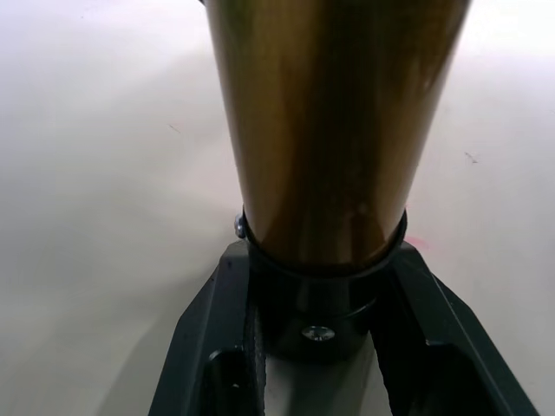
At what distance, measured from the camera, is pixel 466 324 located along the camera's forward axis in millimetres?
61

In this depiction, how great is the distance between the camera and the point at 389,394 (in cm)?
7.1

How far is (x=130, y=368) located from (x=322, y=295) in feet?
0.176

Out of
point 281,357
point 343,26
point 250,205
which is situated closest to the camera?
point 343,26

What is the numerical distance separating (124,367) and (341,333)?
0.177 feet

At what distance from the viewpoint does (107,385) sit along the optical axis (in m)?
0.081

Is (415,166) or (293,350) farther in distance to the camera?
(293,350)

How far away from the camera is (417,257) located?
73mm

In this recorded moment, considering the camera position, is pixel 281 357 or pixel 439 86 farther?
pixel 281 357

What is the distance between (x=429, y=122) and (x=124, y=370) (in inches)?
3.41

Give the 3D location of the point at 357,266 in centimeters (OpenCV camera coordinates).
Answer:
(1.4, 1.1, 6.1)

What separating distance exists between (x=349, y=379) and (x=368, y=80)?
7.1 centimetres

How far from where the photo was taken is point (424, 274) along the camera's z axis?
2.71 inches

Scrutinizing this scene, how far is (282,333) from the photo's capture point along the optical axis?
0.252 ft

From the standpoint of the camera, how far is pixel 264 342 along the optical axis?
0.264 feet

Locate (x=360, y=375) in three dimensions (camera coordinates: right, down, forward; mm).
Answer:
(20, 41, 84)

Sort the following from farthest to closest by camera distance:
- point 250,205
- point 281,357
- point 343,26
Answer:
point 281,357
point 250,205
point 343,26

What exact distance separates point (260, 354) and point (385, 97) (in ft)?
0.182

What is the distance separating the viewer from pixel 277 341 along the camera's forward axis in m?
0.079

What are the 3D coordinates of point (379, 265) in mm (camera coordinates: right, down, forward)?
(19, 11, 63)

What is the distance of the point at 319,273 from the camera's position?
0.201ft
